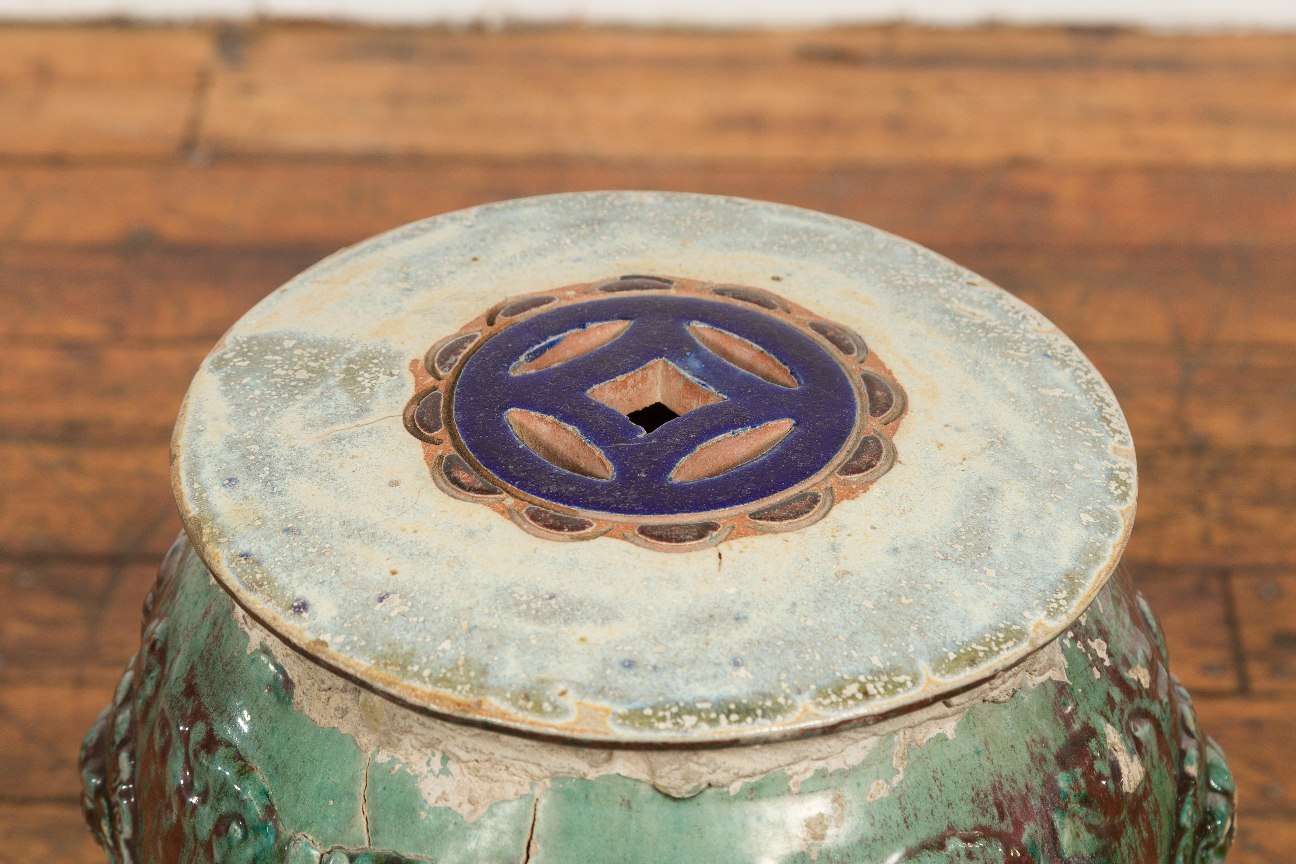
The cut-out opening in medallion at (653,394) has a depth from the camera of 26.1 in.
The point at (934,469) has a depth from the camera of 23.9 in.
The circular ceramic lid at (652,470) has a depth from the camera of 23.8 in.
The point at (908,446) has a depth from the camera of 24.2 in.
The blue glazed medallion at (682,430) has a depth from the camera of 24.5 in.
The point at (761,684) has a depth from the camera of 21.2 in.
